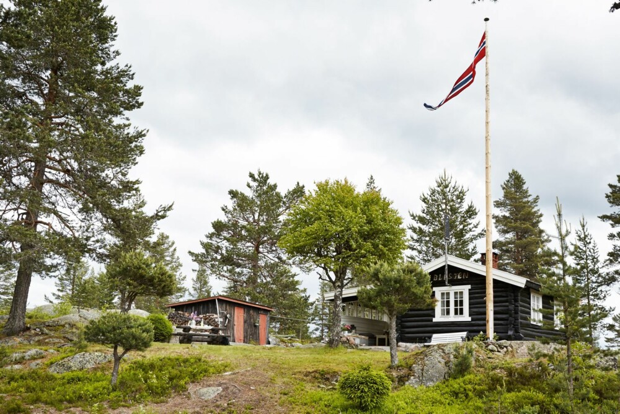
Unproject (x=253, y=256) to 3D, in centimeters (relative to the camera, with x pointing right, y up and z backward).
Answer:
(-451, -396, -4084)

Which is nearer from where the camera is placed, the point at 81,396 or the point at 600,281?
the point at 81,396

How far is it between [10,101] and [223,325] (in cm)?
1532

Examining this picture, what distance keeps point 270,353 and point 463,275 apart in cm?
1044

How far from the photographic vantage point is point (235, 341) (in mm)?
29203

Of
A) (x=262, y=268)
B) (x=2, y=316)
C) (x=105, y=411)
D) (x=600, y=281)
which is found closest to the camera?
(x=105, y=411)

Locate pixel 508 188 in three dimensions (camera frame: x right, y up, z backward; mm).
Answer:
(18289, 1689, -46938)

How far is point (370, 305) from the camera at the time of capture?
749 inches

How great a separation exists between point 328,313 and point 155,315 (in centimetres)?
3356

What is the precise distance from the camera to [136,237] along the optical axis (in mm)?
24016

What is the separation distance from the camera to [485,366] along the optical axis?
51.4 ft

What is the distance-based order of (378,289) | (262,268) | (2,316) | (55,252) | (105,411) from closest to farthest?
(105,411)
(378,289)
(55,252)
(2,316)
(262,268)

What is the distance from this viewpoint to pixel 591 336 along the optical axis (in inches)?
461

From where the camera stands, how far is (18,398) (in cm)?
1496

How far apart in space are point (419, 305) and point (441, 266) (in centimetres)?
753

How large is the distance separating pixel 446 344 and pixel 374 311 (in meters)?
15.6

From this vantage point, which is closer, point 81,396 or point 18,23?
point 81,396

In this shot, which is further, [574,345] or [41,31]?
[41,31]

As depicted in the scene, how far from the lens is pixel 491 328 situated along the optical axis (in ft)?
59.4

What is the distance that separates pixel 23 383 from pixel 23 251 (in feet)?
19.7

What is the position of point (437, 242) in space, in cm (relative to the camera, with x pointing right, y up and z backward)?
(1055, -295, -4209)

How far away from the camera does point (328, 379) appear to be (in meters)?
17.0

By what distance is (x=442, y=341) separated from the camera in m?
25.0
